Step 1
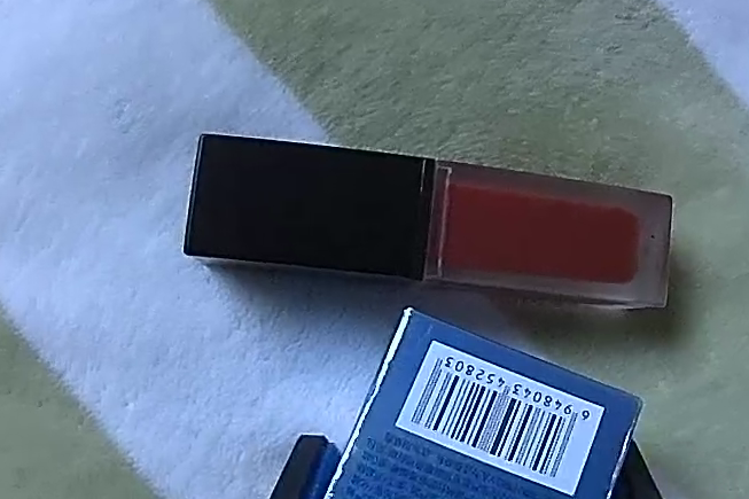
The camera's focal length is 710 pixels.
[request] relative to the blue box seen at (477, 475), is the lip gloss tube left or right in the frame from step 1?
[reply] left
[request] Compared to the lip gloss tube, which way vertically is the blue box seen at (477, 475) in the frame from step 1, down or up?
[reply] down
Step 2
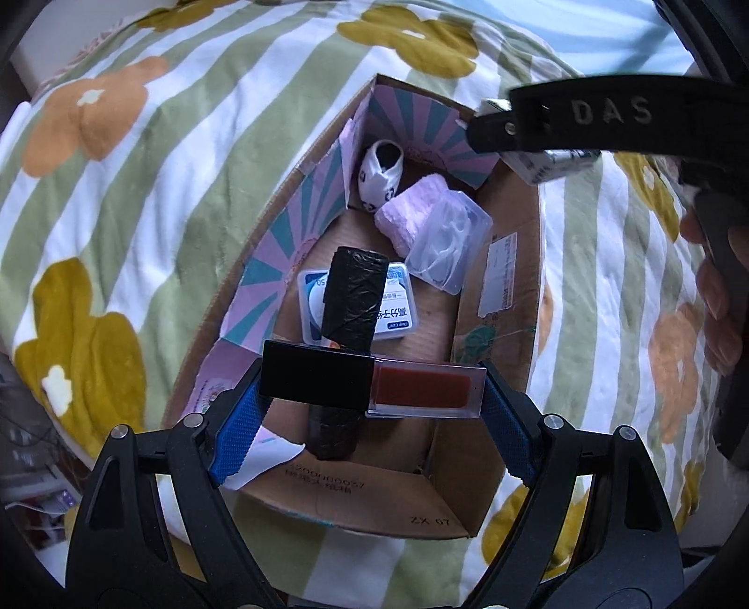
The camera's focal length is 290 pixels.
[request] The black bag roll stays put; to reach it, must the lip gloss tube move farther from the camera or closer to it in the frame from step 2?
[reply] farther
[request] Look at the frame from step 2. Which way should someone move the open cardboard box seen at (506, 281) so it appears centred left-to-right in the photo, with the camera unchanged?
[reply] left
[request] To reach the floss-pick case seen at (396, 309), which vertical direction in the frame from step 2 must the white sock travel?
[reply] down
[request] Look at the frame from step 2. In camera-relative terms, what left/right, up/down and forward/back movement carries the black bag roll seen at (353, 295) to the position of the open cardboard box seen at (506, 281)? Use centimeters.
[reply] right: 11.5 centimetres, up: 1.0 centimetres, forward: 0.3 centimetres
